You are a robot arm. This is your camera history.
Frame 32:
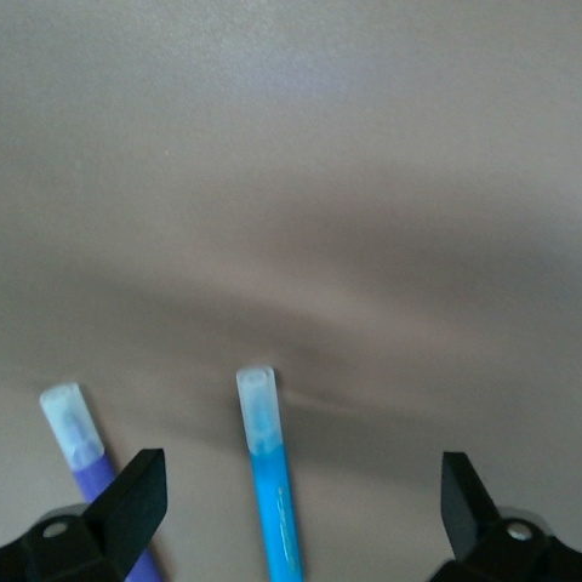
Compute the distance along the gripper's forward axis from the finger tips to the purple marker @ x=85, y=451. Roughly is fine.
Estimated 37 millimetres.

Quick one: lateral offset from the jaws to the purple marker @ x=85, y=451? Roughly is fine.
Just about 99 millimetres left.

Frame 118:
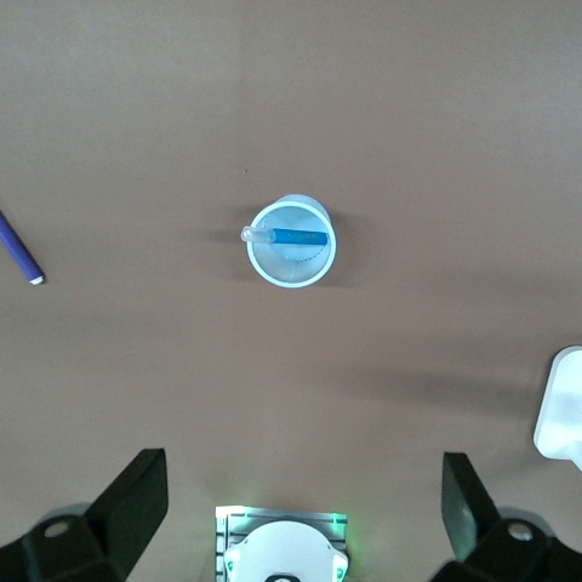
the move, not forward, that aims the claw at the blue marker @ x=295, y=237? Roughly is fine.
I'd say 37 millimetres left and 80 millimetres up.

